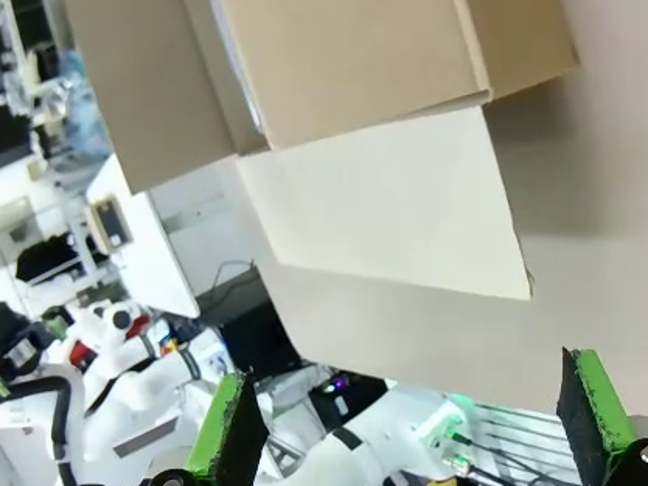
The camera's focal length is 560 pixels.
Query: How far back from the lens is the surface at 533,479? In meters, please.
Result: Its depth is about 0.784 meters.
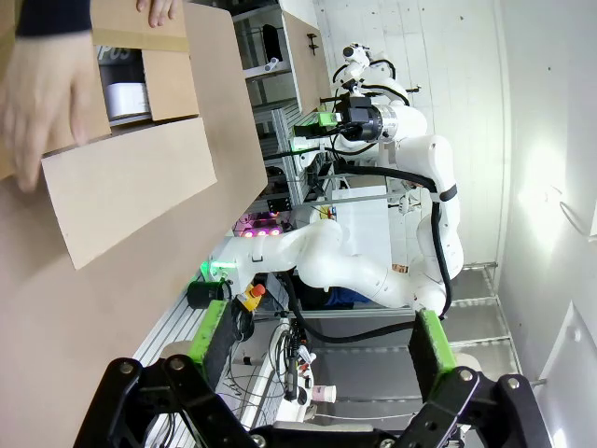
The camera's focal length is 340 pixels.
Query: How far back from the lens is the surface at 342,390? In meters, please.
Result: Its depth is about 2.778 meters.
